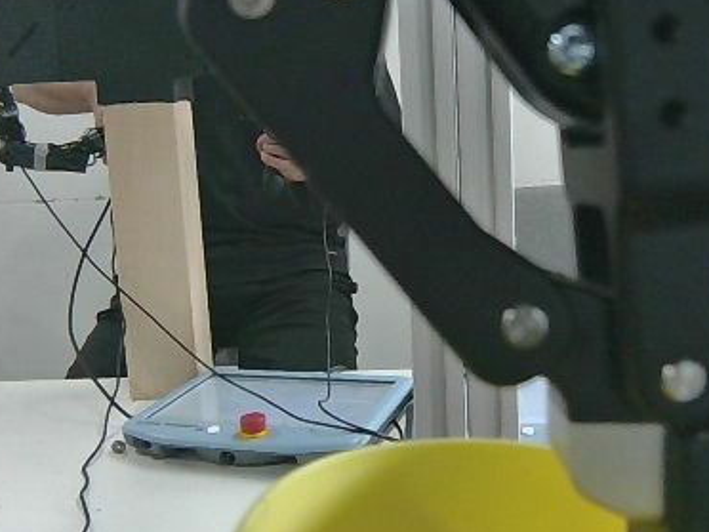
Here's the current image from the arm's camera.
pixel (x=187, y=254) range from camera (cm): 119
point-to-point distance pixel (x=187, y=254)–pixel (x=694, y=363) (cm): 111
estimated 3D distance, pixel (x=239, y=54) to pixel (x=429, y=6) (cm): 39
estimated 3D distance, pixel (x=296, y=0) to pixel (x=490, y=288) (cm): 5
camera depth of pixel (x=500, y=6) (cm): 11
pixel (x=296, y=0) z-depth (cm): 11
